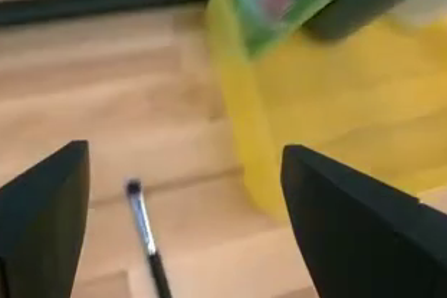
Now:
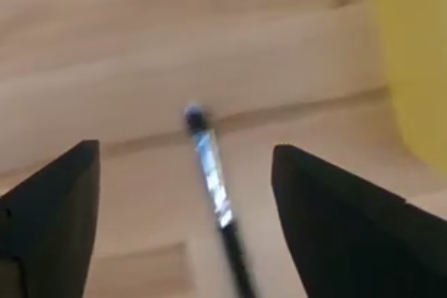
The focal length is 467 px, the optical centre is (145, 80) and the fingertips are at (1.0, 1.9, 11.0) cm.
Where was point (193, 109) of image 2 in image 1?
[131, 180]
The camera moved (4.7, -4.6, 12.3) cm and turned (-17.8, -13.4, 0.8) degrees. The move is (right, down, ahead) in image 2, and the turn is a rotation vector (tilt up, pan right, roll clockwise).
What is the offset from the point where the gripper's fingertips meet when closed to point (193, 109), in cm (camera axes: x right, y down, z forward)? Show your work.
Same point in image 1: (131, 180)
Lens distortion: small
Without the rotation = (131, 180) rotated by (17.8, 13.4, -0.8) degrees = (242, 33)
Shift in y = 33 - 109 = -76 px
Pixels from centre = 33 - 80 = -47 px
Depth = (focal length × move down - pixels from centre × move ahead) / shift = (467 × (-4.6) - (-47) × 12.3) / (-76) = (-2148.2 - (-578.1)) / (-76) = -1570.1 / (-76) = 20.7 cm
Right of the camera = (x - centre x) × depth / focal length = (193 - 145) × 20.7 / 467 = 2.1 cm
Down from the camera = (y - centre y) × depth / focal length = (109 - 80) × 20.7 / 467 = 1.3 cm
Offset = (right, down, depth) - fingertips = (2.1, 1.3, 20.7) - (1.0, 1.9, 11.0) = (1.1, -0.6, 9.7) cm
Would closing now pinch that exact spot? no
